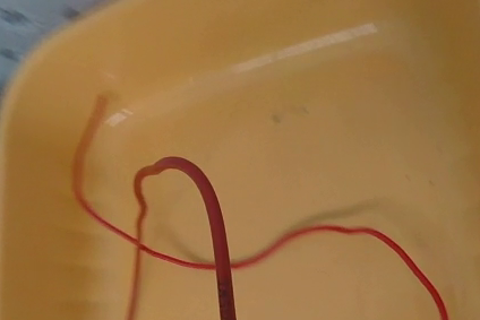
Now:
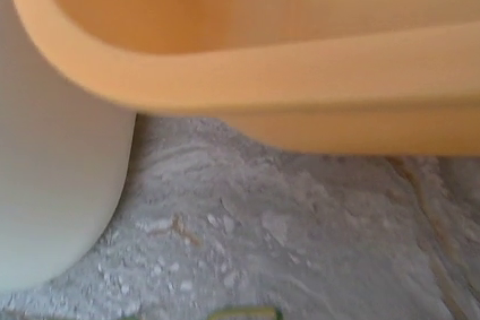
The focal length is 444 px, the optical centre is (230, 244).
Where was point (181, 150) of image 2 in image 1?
out of view
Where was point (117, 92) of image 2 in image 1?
out of view
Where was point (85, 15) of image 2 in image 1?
out of view
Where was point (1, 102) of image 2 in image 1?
out of view
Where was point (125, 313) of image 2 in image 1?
out of view
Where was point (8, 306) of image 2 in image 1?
out of view
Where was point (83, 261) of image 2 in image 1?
out of view
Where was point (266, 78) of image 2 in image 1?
out of view
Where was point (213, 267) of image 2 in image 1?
out of view
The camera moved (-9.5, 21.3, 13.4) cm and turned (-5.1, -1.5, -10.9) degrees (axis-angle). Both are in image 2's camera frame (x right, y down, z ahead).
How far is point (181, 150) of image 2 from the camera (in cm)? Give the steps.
Same point in image 1: out of view, so can't triangulate
Depth ≈ 14.8 cm
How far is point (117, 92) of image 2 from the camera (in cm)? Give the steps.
Same point in image 1: out of view, so can't triangulate
Depth ≈ 6.7 cm
